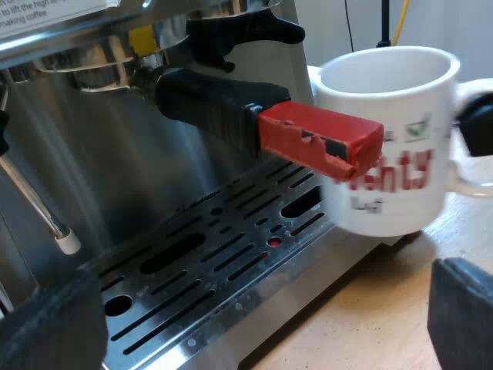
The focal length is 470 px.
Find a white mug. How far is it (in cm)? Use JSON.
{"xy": [420, 204], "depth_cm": 30.7}
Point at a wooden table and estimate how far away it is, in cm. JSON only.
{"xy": [370, 315], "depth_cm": 33.9}
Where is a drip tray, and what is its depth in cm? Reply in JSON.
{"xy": [209, 269], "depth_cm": 32.4}
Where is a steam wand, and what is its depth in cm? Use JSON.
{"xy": [38, 208], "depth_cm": 30.5}
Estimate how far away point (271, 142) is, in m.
0.182
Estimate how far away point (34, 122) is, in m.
0.294
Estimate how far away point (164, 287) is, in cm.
31.7
